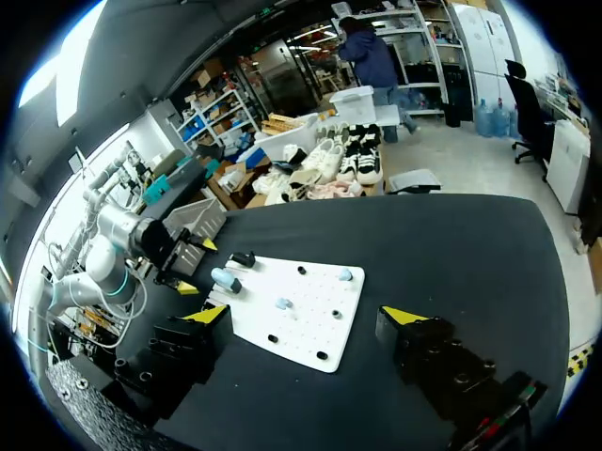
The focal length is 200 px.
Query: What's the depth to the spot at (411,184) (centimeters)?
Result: about 134.8 centimeters
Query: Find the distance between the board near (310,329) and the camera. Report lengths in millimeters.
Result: about 253 millimeters
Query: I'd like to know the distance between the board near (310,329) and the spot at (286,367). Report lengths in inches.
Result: about 2.7 inches
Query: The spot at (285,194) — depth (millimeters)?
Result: about 874 millimeters
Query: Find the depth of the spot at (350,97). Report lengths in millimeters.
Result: about 1035 millimeters
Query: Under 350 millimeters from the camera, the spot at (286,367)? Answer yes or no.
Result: yes
